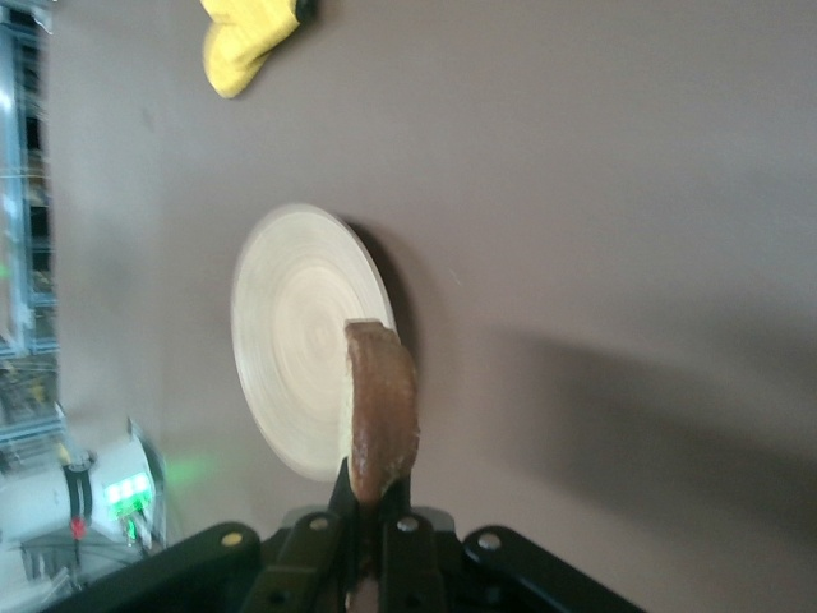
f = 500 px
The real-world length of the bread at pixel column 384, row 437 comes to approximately 1.9 inches.
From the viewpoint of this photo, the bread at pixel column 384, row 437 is 4.9 inches away.
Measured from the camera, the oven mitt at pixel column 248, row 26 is 23.7 inches away.
